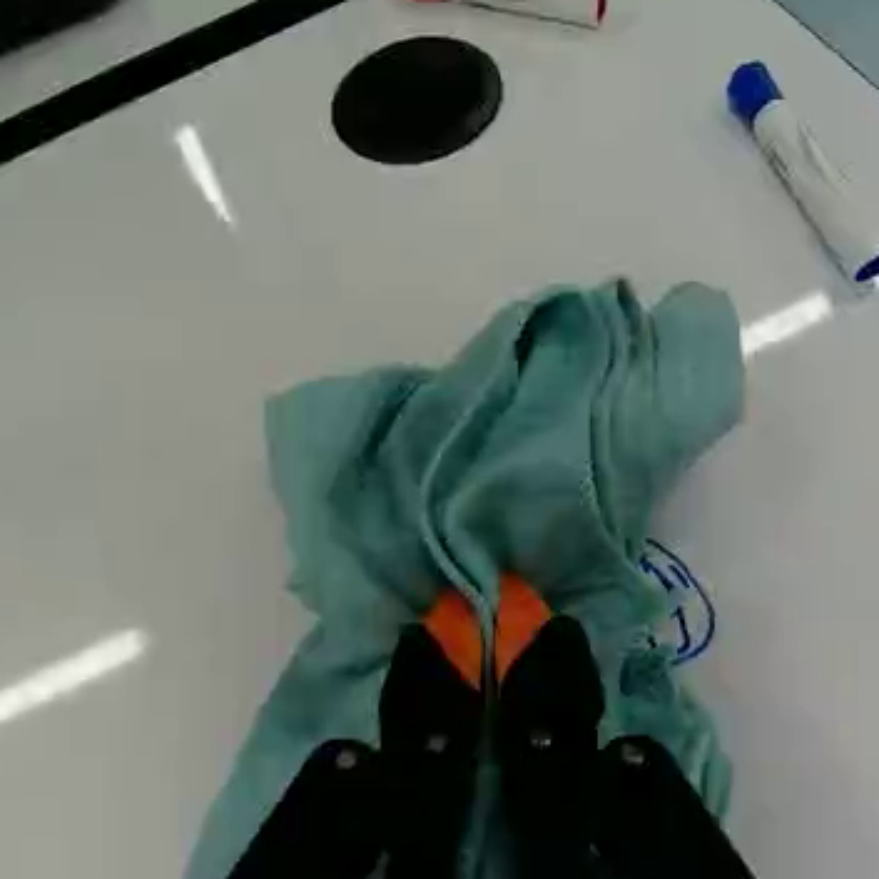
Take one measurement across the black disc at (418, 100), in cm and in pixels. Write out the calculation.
Actual size ≈ 8.8 cm
Edges: (334, 100), (499, 100)
Apparent size = 499 − 334 = 165 px
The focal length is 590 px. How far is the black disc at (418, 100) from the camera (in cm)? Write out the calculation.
Distance = focal length × actual size / apparent size = 590 × 8.8 / 165 = 31.5 cm
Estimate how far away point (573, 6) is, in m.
0.31
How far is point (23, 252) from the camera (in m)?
0.30
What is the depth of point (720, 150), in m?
0.28
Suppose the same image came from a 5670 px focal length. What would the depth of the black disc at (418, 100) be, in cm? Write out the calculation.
Distance = focal length × actual size / apparent size = 5670 × 8.8 / 165 = 302.4 cm
